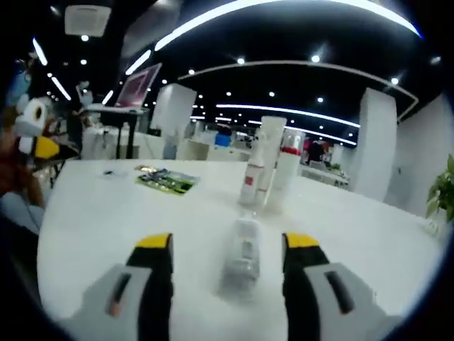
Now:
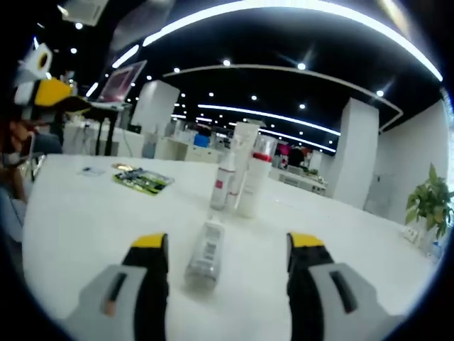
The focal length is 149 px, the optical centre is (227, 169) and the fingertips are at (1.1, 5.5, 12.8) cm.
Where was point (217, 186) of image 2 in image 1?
[247, 183]
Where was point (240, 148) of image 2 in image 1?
[268, 143]
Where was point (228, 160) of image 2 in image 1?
[258, 155]
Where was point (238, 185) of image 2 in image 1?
[267, 181]
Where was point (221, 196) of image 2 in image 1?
[251, 193]
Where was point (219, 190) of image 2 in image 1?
[249, 186]
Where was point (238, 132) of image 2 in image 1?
[265, 127]
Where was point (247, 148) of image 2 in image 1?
[275, 143]
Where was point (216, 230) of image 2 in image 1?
[250, 227]
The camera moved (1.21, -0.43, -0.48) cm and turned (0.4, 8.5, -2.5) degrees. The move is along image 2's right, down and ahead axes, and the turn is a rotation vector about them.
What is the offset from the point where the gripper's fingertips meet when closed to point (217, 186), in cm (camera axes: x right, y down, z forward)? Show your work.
Match in image 1: (247, 183)
Lens distortion: small
Without the rotation = (247, 183) rotated by (-0.4, -8.5, 2.5) degrees = (224, 184)
Shift in x = 224 − 217 = 7 px, too small to triangulate
Depth ≈ 28.7 cm
Right of the camera = (x − centre x) × depth ÷ focal length = (217 − 227) × 28.7 ÷ 149 = -1.9 cm
Down from the camera = (y − centre y) × depth ÷ focal length = (186 − 169) × 28.7 ÷ 149 = 3.3 cm
From the fingertips = (right, down, depth) − fingertips = (-1.9, 3.3, 28.7) − (1.1, 5.5, 12.8) = (-3.0, -2.2, 15.9) cm
Between the fingers? no
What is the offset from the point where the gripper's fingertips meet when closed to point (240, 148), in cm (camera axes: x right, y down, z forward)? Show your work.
Match in image 1: (268, 143)
Lens distortion: small
Without the rotation = (268, 143) rotated by (-0.4, -8.5, 2.5) degrees = (246, 146)
Shift in x = 246 − 240 = 6 px, too small to triangulate
Depth ≈ 29.5 cm
Right of the camera ≈ 2.4 cm
Down from the camera ≈ -4.3 cm
From the fingertips = (right, down, depth) − fingertips = (2.4, -4.3, 29.5) − (1.1, 5.5, 12.8) = (1.3, -9.8, 16.7) cm
Between the fingers? no
